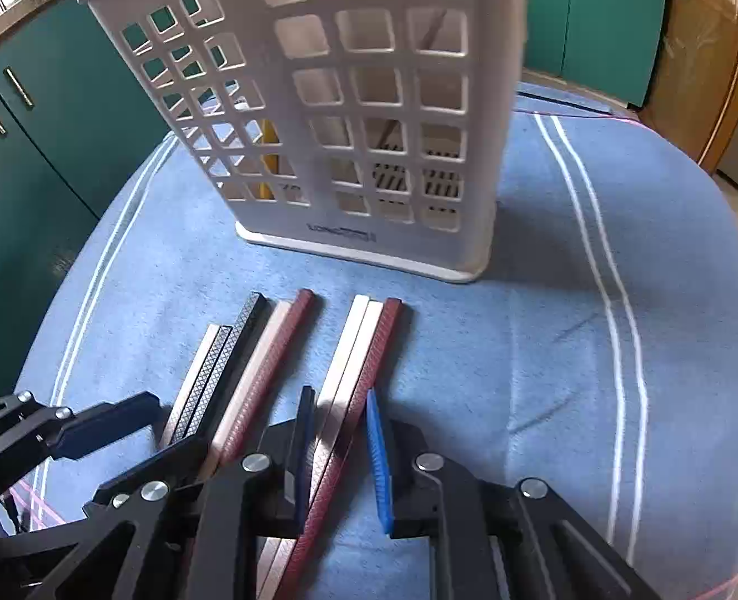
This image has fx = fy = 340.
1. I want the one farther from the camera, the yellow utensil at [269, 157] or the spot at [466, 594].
the yellow utensil at [269, 157]
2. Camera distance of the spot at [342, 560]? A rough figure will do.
10 centimetres
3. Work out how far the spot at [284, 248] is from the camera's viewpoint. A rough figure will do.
18 centimetres
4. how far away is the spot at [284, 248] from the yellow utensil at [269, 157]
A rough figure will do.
6 centimetres
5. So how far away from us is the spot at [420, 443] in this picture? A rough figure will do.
9 centimetres
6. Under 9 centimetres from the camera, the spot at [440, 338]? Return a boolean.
false
